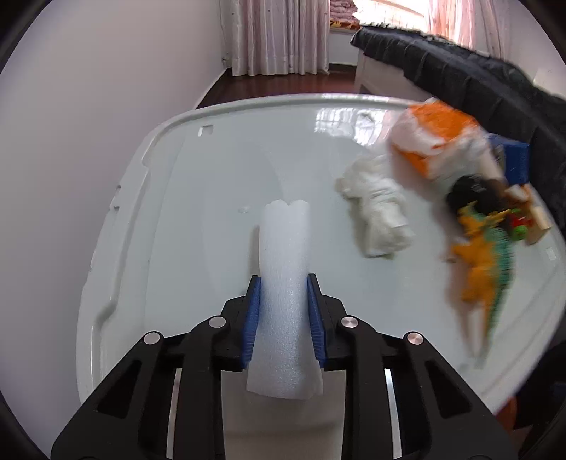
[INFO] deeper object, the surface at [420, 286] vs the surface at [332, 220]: surface at [332, 220]
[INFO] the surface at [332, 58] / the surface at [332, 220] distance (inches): 82.0
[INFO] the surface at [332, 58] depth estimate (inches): 58.8
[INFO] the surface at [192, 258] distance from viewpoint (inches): 5.8
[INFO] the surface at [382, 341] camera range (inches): 2.7
